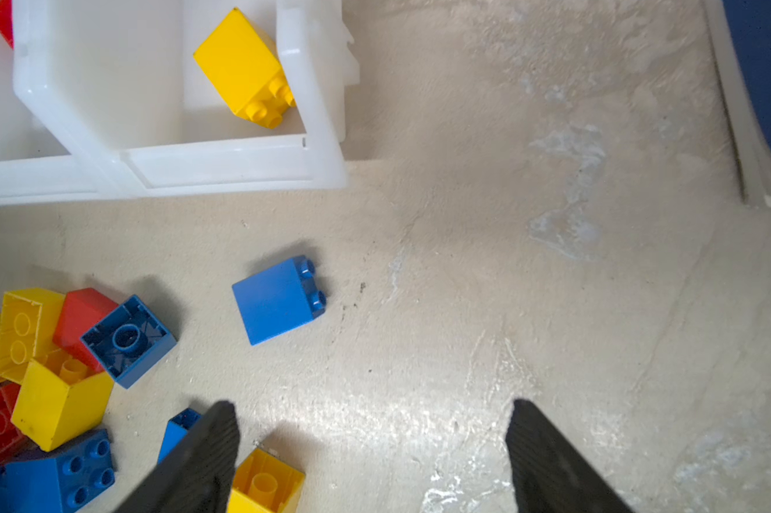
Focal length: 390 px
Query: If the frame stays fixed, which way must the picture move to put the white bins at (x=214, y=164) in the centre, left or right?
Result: right
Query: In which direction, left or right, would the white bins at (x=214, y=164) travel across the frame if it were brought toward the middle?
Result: right
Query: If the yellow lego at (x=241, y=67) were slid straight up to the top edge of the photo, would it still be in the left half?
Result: yes
